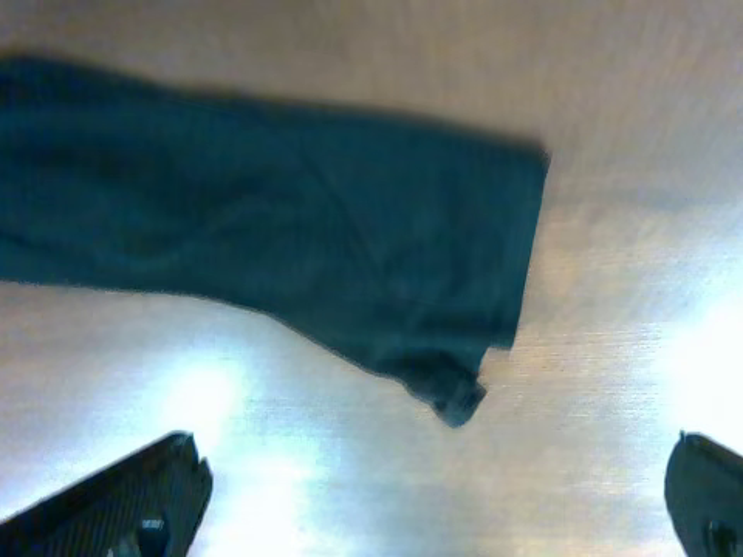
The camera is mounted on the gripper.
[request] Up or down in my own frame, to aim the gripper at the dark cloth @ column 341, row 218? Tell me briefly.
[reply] You'd move down.
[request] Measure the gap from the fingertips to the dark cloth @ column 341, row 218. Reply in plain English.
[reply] Distance from the fingertips to the dark cloth @ column 341, row 218: 24.1 centimetres.
